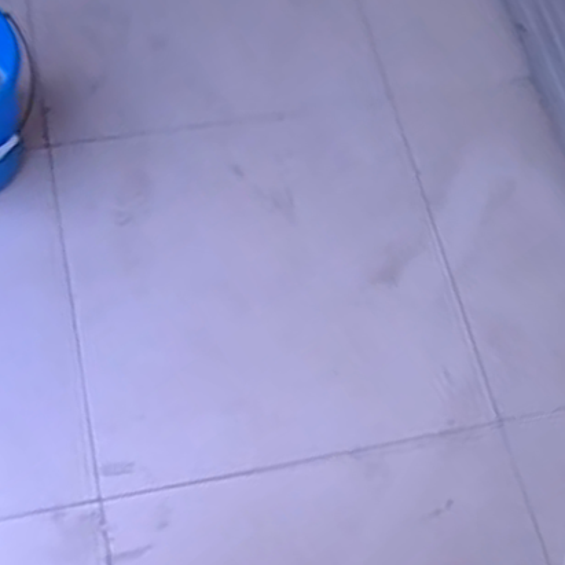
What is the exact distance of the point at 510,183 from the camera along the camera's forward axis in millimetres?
1696

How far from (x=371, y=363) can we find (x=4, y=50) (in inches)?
30.45

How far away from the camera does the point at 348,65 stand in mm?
1701

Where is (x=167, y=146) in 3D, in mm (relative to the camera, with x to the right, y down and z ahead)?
(-193, -228, 1572)

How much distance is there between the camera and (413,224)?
1.604 metres

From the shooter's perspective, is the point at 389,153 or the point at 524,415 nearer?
the point at 524,415

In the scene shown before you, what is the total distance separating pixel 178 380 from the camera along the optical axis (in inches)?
57.08

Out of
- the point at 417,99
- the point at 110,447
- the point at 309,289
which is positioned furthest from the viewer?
the point at 417,99

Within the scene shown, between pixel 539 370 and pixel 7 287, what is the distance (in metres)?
0.842

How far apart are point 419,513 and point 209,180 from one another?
615mm

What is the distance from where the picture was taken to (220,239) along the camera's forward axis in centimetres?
153.5

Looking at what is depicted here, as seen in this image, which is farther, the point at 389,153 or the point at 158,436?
the point at 389,153

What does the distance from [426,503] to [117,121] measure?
79.3 cm

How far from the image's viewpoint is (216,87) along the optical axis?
1604 millimetres

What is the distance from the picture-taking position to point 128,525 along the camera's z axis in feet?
4.335

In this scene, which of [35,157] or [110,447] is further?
[35,157]

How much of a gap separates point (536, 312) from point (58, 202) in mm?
803

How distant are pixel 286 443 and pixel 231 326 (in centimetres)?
20.8

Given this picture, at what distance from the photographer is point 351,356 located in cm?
149.4

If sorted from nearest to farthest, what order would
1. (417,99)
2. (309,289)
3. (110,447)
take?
(110,447) < (309,289) < (417,99)

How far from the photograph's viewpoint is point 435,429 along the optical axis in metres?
1.441

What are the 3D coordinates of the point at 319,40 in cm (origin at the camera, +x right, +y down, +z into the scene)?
(6.7, -43.6, 169.9)

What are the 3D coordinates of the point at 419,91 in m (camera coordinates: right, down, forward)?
(0.250, -0.349, 1.737)
